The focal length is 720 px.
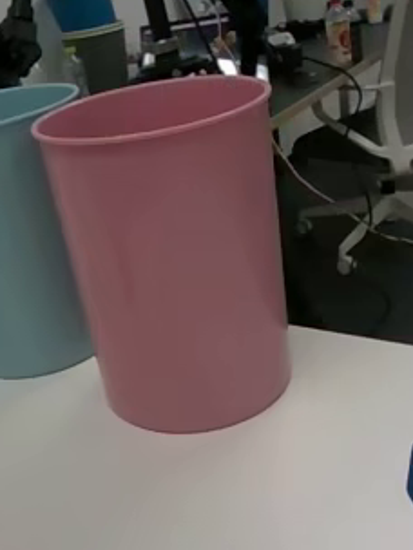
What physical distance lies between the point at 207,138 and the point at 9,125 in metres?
0.178

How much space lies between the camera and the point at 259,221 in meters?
0.471

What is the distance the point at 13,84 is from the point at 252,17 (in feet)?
1.262

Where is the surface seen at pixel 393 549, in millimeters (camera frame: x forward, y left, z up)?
(400, -102, -150)

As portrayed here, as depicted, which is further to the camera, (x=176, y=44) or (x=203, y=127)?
(x=176, y=44)

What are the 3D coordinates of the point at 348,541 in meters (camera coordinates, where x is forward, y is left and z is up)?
(0.409, -0.079, -0.150)

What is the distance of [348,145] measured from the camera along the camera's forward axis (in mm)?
2498

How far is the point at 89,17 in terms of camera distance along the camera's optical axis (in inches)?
82.59

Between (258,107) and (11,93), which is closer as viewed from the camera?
(258,107)

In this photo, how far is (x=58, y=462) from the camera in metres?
0.503

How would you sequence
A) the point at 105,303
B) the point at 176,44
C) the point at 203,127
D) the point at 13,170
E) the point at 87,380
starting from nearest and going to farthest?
the point at 203,127 < the point at 105,303 < the point at 13,170 < the point at 87,380 < the point at 176,44

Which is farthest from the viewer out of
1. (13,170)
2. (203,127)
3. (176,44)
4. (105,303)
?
(176,44)

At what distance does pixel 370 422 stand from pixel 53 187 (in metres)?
0.269

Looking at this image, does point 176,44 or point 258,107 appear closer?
point 258,107

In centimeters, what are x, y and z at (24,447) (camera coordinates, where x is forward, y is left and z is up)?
(52.1, 13.6, -12.9)

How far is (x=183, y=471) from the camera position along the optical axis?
0.478m

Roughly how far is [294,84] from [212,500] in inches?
71.85

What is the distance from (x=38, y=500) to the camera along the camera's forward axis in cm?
46.8

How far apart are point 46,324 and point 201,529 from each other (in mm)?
237

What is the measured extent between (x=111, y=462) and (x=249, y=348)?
125 mm

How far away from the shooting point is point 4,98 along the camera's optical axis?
0.649 meters

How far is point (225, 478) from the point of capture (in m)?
0.468

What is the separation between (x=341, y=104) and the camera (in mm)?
2691
